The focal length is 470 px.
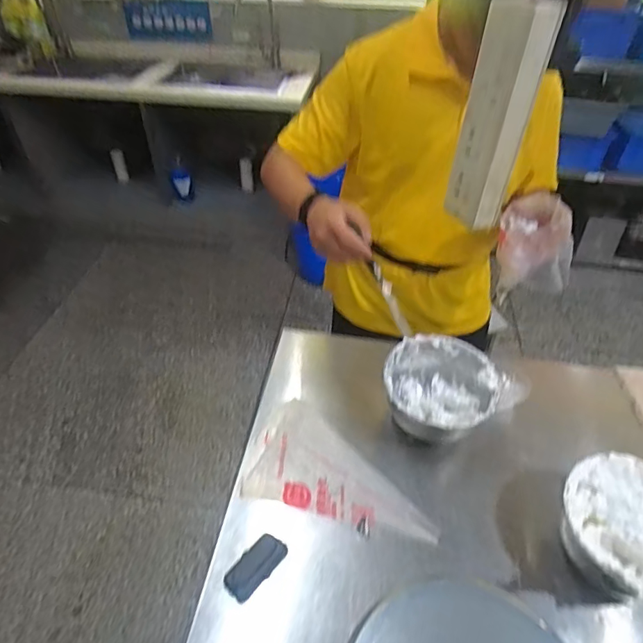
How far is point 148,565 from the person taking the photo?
1394 mm

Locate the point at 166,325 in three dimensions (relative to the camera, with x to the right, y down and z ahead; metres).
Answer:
(-0.686, 0.017, 2.064)

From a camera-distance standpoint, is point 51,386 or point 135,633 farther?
point 51,386

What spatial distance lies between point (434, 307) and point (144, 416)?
124.2 centimetres

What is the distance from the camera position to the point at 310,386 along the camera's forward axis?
1.009 m

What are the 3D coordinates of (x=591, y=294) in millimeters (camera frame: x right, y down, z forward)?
(1304, -133, 2257)

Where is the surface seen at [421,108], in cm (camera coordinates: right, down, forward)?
(18.3, -38.7, 85.0)

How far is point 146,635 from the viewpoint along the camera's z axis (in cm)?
128.2

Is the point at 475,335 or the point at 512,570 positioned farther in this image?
the point at 475,335

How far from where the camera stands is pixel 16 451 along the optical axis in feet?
5.333

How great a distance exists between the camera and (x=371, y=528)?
2.564 feet

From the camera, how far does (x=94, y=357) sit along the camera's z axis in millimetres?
1934

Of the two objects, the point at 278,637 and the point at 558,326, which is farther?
the point at 558,326

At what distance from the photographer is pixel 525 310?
2.127 metres

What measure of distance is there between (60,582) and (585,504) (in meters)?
1.417

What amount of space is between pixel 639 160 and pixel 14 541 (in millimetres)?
2773

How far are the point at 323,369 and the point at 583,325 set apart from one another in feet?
5.205

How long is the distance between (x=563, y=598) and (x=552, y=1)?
0.788 m

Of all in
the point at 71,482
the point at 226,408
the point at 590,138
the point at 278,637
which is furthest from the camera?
the point at 590,138

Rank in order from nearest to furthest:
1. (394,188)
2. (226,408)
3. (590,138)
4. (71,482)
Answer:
1. (394,188)
2. (71,482)
3. (226,408)
4. (590,138)

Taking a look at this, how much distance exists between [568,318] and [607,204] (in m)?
0.590

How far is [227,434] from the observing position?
5.689ft

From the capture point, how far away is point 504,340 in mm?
2033
